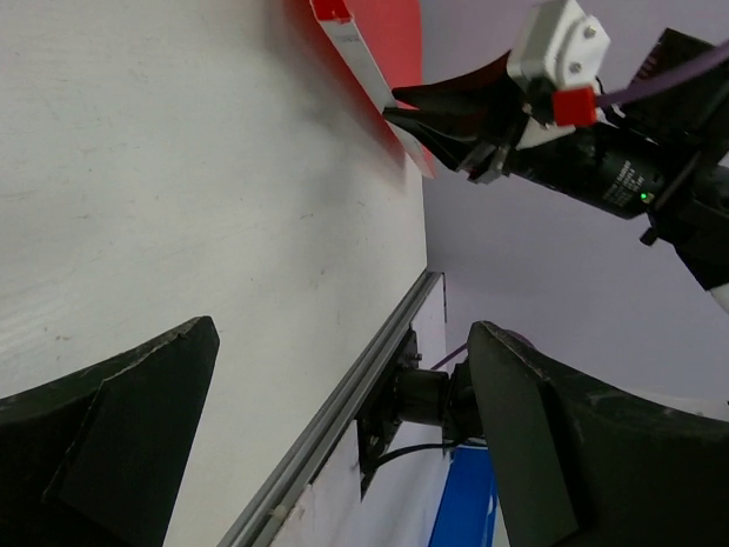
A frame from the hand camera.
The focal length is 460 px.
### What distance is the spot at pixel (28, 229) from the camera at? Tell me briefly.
About 159 mm from the camera.

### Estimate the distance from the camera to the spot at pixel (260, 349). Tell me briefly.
Its depth is about 295 mm.

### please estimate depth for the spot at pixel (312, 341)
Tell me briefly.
About 361 mm.

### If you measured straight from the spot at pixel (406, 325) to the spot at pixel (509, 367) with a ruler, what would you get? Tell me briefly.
Around 488 mm, point to point.

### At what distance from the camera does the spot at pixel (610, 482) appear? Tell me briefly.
About 66 mm from the camera.

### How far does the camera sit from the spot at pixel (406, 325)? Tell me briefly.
Depth: 596 mm.

